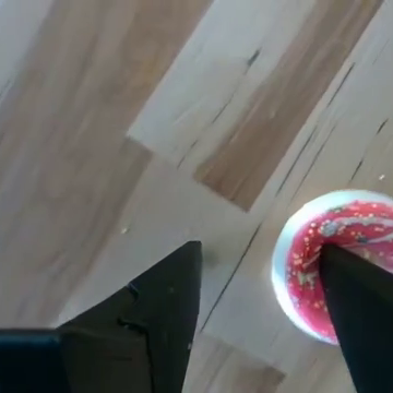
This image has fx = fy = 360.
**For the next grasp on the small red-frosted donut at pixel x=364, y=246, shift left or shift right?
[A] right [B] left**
A

